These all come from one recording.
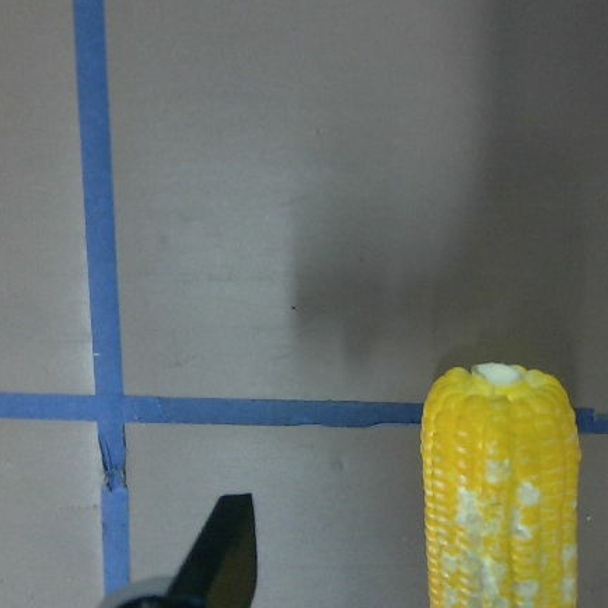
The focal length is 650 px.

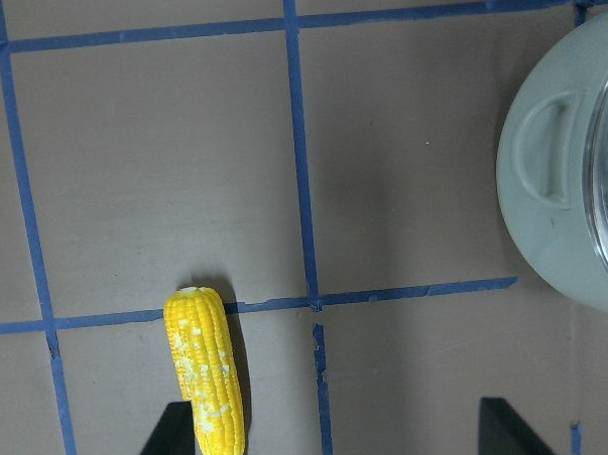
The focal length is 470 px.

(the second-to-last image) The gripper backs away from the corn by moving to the left.
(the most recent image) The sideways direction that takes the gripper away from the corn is right.
